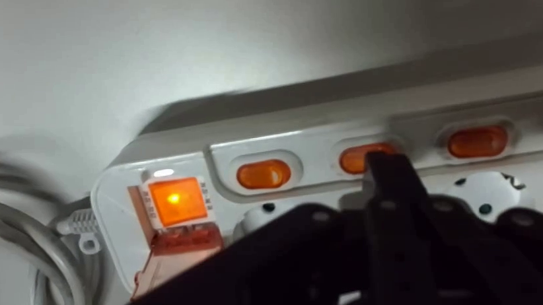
At which pixel can you see any orange switch, and how far away, in inches?

(354, 158), 7.4 inches

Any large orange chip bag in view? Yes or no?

no

Can the camera see the larger square switch right now? Yes or no?

yes

